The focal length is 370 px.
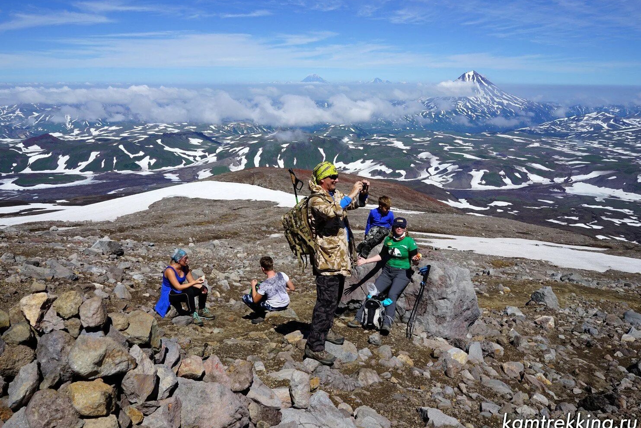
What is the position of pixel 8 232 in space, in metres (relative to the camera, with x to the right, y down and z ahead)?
(-17.58, 1.03, 20.53)

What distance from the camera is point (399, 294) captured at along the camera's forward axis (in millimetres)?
9195

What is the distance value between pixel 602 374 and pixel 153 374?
8.99 metres

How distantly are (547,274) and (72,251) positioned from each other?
2292cm

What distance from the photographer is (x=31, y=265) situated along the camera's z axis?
10333 mm

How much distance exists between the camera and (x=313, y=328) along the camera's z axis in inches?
281

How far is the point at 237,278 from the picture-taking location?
43.7 ft

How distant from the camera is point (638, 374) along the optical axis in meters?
8.04

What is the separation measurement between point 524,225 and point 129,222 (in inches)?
1931

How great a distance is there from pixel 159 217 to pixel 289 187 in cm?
3209

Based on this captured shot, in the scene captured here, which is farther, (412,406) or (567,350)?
(567,350)

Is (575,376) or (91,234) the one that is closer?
(575,376)

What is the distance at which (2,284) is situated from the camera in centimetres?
803

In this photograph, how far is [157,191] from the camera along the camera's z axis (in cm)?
5475

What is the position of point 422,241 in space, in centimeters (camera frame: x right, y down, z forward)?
(823, 222, 3032)

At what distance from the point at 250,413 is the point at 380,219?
7777mm

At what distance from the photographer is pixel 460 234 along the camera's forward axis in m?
38.1

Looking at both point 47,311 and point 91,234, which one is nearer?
point 47,311

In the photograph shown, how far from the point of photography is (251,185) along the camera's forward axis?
194ft

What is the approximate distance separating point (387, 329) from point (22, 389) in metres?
6.78

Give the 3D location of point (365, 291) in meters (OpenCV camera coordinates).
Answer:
(1.26, 2.18, 10.42)

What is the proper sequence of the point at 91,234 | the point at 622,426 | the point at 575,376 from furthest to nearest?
the point at 91,234 > the point at 575,376 > the point at 622,426

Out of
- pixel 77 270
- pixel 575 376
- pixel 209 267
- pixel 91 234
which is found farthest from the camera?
pixel 91 234
